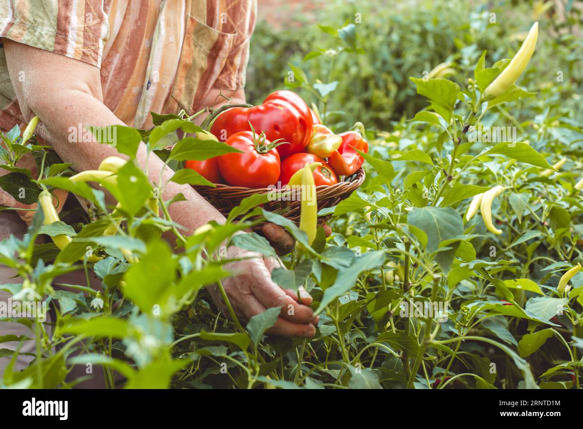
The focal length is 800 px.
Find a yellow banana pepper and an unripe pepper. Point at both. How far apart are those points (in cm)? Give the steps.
Yellow banana pepper: pixel (513, 66), depth ≈ 113.2 cm
Unripe pepper: pixel (308, 205), depth ≈ 106.5 cm
Offset in the image plane ≈ 35.0 cm
Depth offset = 113.2 - 106.5 = 6.7 cm
Straight-line distance = √(offset in the image plane² + depth offset²) = √(35.0² + 6.7²) = 35.6 cm
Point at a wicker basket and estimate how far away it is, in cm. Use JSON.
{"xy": [283, 207], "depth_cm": 127.2}
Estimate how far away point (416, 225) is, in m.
1.03
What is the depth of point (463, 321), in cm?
130.2
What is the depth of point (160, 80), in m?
1.67
